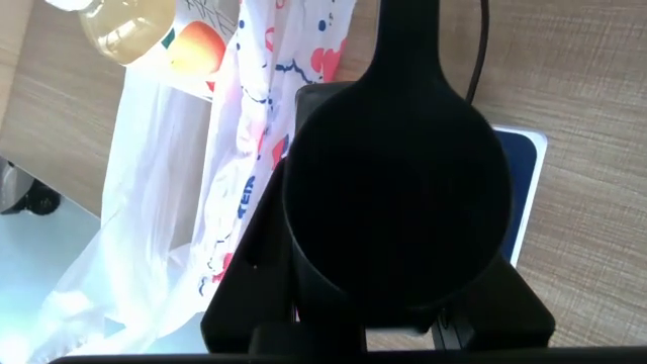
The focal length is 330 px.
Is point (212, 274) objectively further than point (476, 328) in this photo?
Yes

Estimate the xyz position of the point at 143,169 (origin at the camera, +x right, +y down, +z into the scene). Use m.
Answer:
(-0.162, -0.010, 0.294)

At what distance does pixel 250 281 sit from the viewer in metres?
0.08

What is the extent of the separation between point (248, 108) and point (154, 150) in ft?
0.42

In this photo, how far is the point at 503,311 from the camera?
0.07m

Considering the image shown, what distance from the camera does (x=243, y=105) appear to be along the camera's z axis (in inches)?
9.01

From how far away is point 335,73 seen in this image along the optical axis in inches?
11.12

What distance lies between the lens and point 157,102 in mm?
296

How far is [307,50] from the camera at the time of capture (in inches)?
10.06

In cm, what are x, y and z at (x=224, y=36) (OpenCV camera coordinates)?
(-7.3, -10.7, 24.5)

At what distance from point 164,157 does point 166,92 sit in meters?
0.06

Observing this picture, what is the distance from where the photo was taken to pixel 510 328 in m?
0.07

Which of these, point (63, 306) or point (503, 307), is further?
point (63, 306)

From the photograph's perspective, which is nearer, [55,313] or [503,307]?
[503,307]

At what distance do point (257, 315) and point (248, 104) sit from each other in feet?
0.58

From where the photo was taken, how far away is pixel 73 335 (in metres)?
0.22

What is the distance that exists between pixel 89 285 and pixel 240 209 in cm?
12.3

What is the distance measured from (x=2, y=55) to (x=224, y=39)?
18.83 inches

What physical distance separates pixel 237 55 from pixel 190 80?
1.84 inches

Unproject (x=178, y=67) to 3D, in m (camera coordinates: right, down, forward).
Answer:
(-0.102, -0.080, 0.231)

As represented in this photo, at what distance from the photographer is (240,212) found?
0.26 metres
